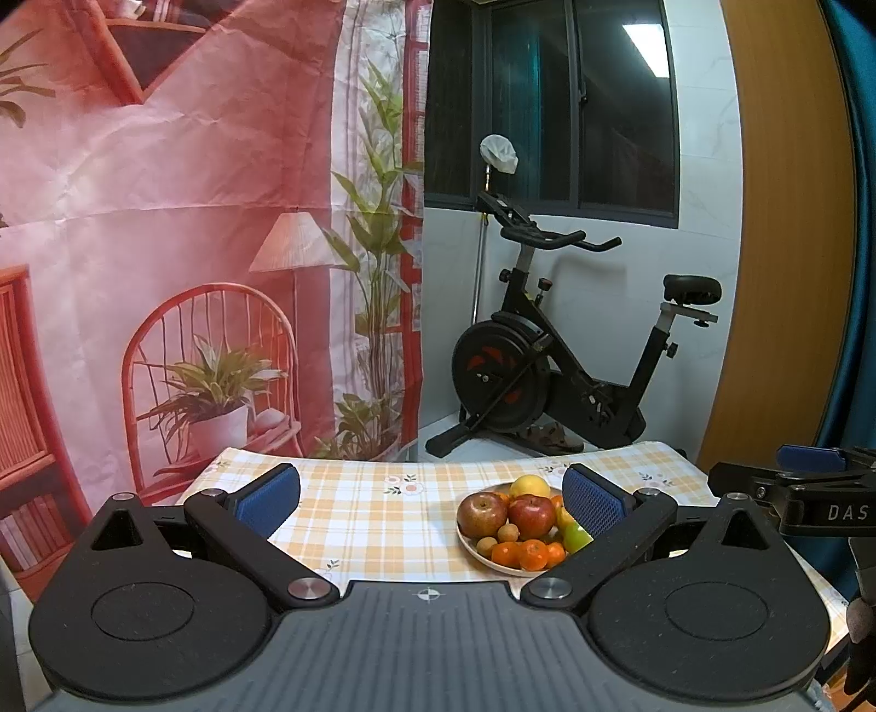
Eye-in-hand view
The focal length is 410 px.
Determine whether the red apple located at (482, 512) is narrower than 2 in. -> No.
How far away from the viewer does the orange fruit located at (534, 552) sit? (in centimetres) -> That's 42.7 cm.
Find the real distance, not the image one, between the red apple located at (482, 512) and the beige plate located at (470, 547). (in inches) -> Roughly 1.9 in in a straight line.
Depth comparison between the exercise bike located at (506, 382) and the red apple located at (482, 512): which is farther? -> The exercise bike.
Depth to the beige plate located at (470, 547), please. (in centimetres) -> 47.1 cm from the camera.
